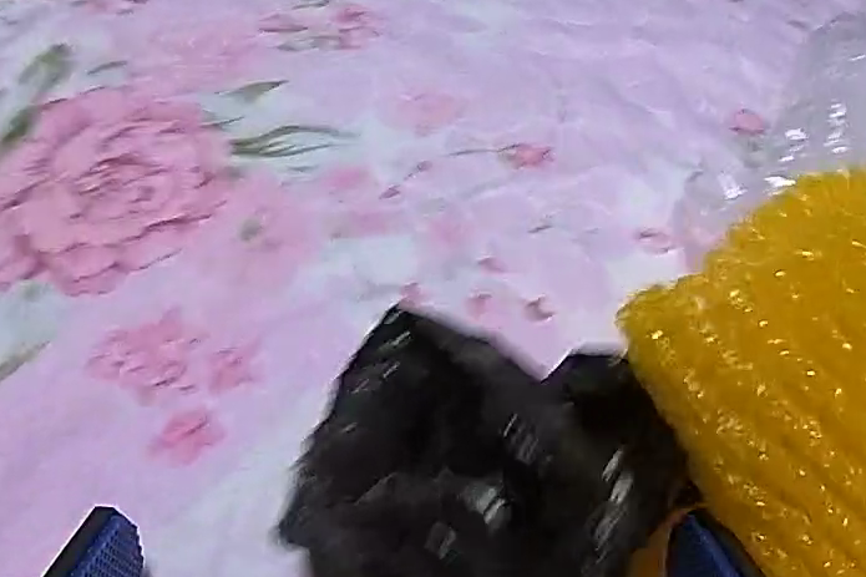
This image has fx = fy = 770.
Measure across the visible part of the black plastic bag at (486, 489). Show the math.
True span ~ 5.2 cm
Edge pixels: (311, 435), (646, 539)
Span in the image = sqrt((646 - 311)**2 + (539 - 435)**2) = 351 px
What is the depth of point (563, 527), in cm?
9.6
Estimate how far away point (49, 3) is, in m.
0.259
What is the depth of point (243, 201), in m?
0.191
